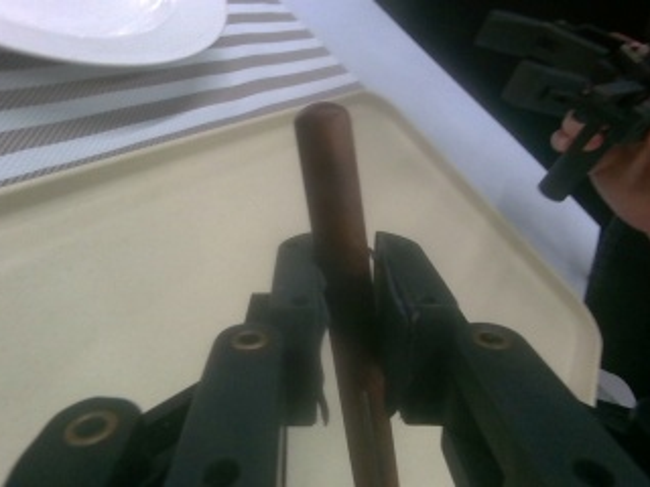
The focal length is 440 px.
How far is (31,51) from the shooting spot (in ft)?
0.54

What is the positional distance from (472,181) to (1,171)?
0.35 metres

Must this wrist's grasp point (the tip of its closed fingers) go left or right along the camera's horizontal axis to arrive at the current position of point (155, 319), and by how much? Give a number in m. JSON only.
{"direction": "left", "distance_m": 0.070}

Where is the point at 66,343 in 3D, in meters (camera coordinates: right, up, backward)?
(-0.088, -0.034, -0.145)

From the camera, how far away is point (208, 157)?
0.23m

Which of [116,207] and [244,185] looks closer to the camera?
[116,207]

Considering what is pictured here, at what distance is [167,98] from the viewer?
245mm

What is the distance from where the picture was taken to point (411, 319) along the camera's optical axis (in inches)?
2.81

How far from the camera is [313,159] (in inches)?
3.25

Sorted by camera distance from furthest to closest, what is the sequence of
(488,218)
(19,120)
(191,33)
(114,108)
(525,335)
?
1. (488,218)
2. (525,335)
3. (191,33)
4. (114,108)
5. (19,120)

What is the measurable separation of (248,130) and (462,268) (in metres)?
0.17

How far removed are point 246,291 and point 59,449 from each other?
5.92 inches

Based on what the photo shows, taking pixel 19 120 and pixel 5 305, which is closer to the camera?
pixel 5 305

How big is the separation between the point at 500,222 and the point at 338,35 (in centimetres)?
23.4

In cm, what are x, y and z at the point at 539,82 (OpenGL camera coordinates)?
(12.0, 9.1, -25.3)

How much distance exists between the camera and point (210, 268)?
0.641 ft

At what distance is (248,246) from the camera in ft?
0.71

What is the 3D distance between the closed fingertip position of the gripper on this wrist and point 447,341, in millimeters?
46

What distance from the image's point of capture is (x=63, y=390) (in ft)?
0.45

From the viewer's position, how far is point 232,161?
24.1 cm

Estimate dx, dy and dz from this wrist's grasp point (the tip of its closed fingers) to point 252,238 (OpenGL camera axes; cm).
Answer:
(-4.0, 1.0, -10.5)

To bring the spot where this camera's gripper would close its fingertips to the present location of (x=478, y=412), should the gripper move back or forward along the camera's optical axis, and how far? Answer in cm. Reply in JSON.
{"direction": "back", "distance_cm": 5.5}

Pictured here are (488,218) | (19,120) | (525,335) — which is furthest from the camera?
(488,218)

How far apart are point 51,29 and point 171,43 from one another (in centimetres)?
6.0

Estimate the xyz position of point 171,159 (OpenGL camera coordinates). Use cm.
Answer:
(-7.5, 4.1, -21.1)

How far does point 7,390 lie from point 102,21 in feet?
0.67

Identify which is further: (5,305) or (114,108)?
(114,108)
